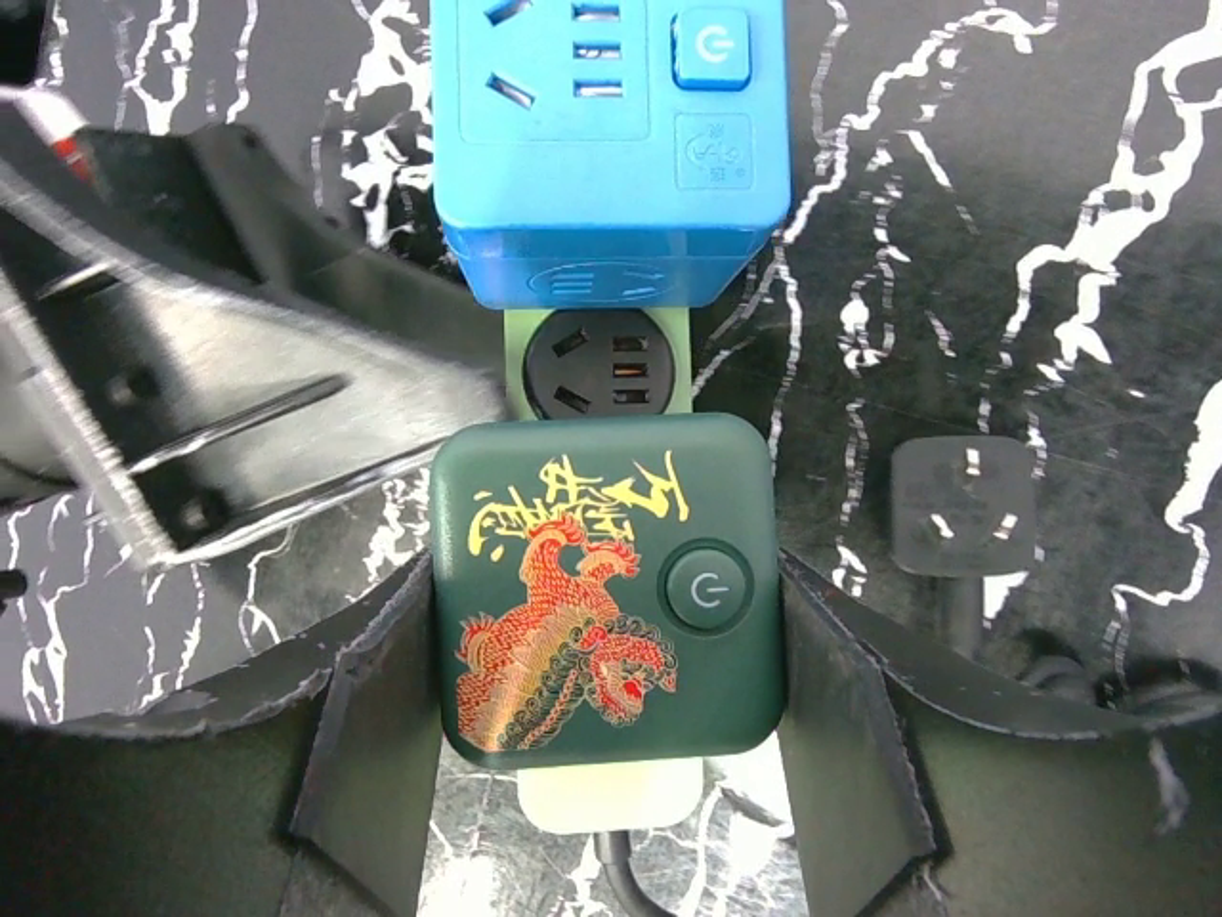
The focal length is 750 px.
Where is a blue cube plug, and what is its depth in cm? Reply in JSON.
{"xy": [613, 132], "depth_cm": 11.3}
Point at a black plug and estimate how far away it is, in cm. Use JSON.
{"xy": [961, 488], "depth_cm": 20.5}
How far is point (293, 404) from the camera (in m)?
0.160
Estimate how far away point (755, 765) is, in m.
0.232
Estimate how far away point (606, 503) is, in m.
0.119
